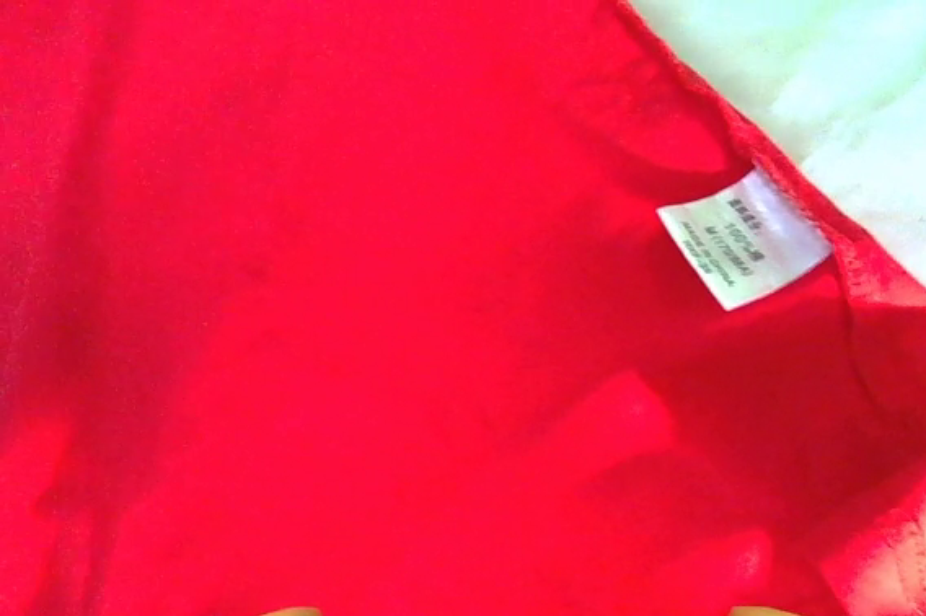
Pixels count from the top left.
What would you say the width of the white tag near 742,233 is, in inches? 1.1 in
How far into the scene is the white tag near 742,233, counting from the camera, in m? 0.160 m
